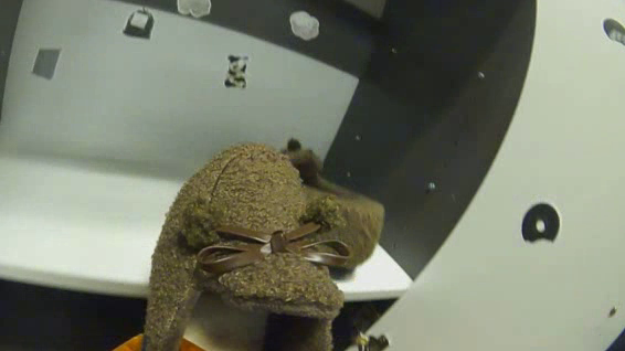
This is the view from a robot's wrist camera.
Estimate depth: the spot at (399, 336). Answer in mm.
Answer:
Roughly 385mm
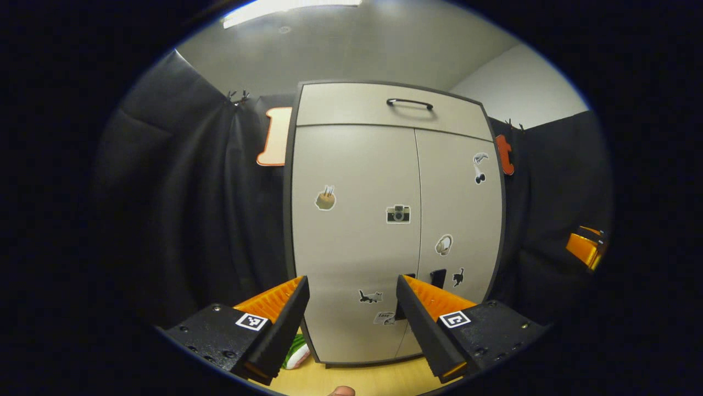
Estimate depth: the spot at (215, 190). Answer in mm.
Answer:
Roughly 544mm
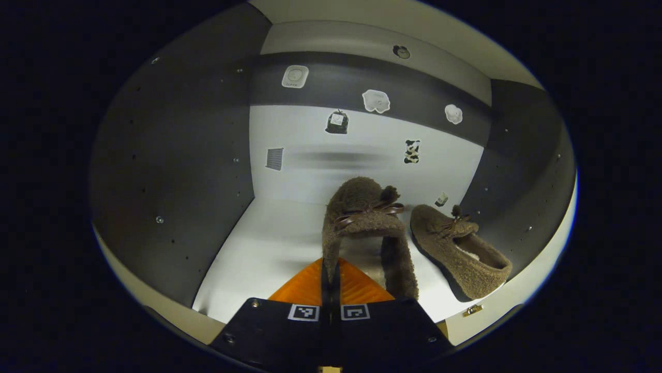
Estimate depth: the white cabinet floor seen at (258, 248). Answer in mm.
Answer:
Roughly 210mm
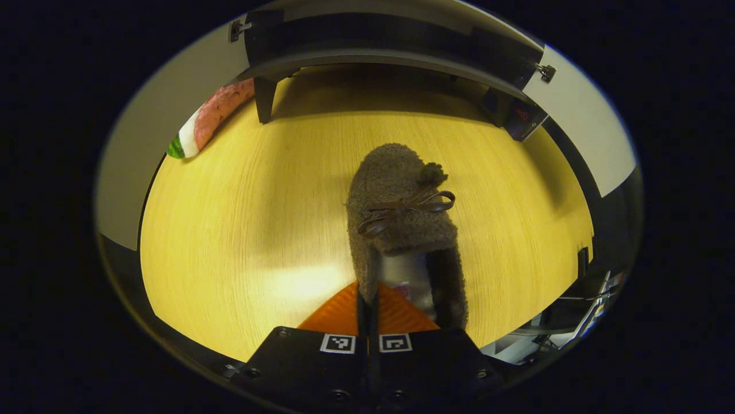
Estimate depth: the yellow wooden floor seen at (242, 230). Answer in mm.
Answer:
Roughly 179mm
